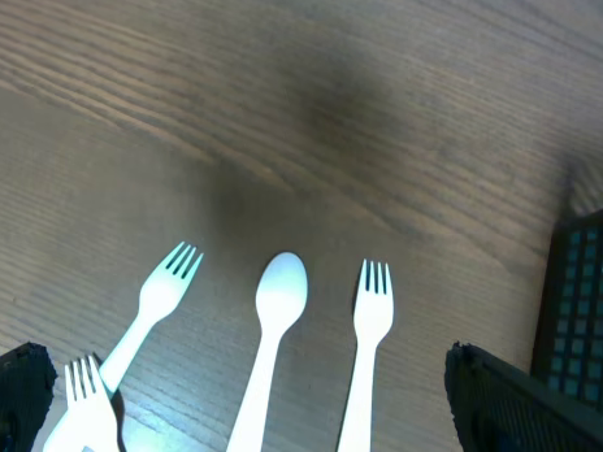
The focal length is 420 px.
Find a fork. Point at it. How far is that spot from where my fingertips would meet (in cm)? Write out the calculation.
Where the fingertips would meet: at (241, 368), depth ≈ 9.5 cm
Fork: at (165, 285), depth ≈ 27.6 cm
Ahead = object depth - fingertip depth = 27.6 - 9.5 = 18.1 cm
Right of the fingertips ≈ -5.1 cm
Down from the fingertips ≈ 0.9 cm
Distance = √(ahead² + right² + down²) = √(18.1² + (-5.1)² + 0.9²) = 18.8 cm
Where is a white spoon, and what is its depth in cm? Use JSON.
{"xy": [283, 283], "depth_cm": 28.3}
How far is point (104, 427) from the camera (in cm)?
26.1
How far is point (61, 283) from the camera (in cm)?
28.5
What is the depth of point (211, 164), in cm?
30.8
